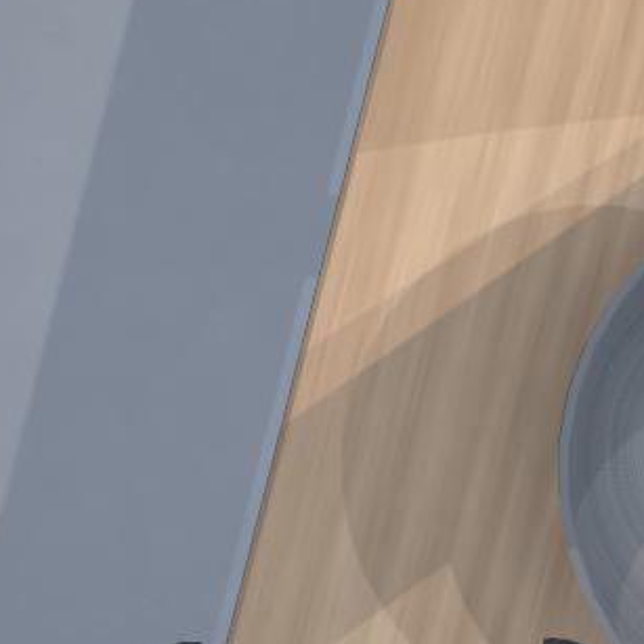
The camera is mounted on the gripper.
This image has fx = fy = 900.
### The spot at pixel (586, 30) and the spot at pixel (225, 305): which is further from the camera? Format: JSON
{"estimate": "spot at pixel (225, 305)"}

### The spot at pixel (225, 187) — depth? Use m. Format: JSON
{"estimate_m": 1.196}

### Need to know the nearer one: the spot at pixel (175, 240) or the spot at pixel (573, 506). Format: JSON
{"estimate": "spot at pixel (573, 506)"}

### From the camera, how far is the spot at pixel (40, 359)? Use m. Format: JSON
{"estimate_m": 1.179}

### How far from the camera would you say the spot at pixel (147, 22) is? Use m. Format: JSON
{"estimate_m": 1.198}

